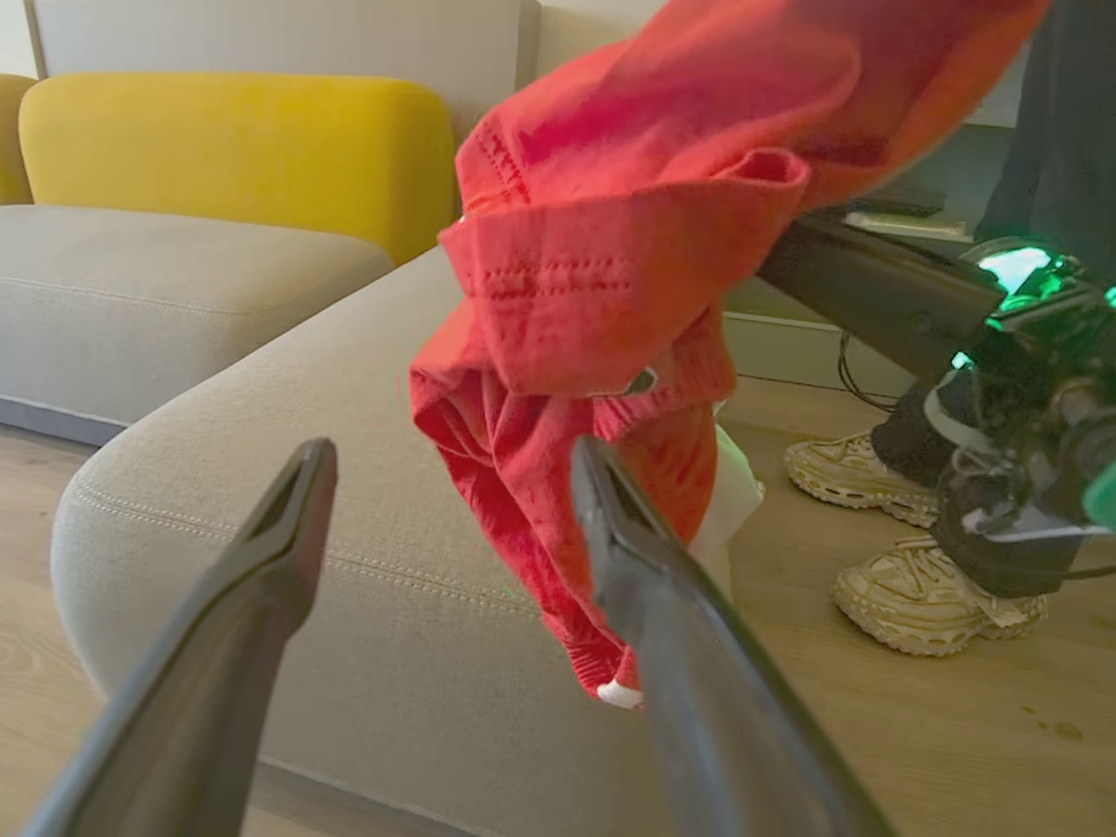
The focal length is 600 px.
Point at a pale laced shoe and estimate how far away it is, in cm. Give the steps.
Pixel: (835, 470)
Opposite edges: (854, 508), (871, 443)
Span in pixels = √((871 − 854)² + (508 − 443)²) = 67 px
Actual span ≈ 12.1 cm
Depth = focal length × actual span ÷ span in pixels = 600 × 12.1 ÷ 67 = 108.4 cm
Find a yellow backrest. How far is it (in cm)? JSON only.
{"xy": [316, 153], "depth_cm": 129.3}
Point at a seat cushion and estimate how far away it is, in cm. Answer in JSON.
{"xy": [35, 315], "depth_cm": 95.9}
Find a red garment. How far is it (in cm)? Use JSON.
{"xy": [603, 279], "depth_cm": 12.2}
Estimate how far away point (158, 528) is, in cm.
46.2
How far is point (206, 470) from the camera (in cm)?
48.5
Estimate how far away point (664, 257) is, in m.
0.117
